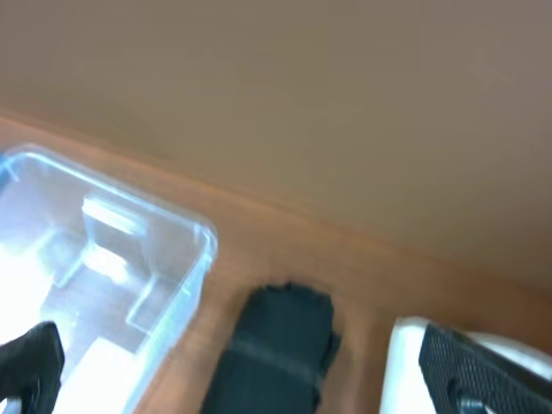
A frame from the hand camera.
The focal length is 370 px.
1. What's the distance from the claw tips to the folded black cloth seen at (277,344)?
Distance is 345 millimetres.
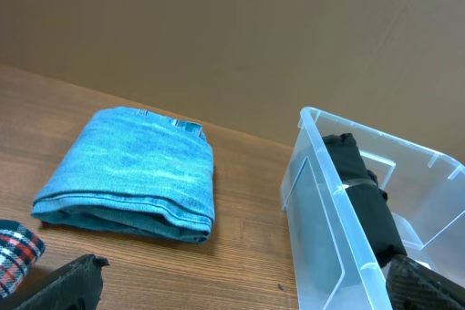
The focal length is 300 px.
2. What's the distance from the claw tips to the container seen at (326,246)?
Distance is 177 millimetres.
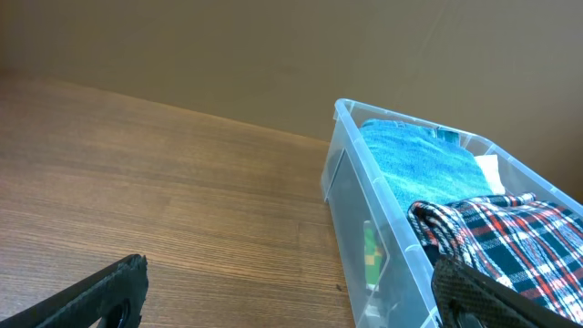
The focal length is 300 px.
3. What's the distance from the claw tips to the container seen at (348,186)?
Distance is 273 millimetres.
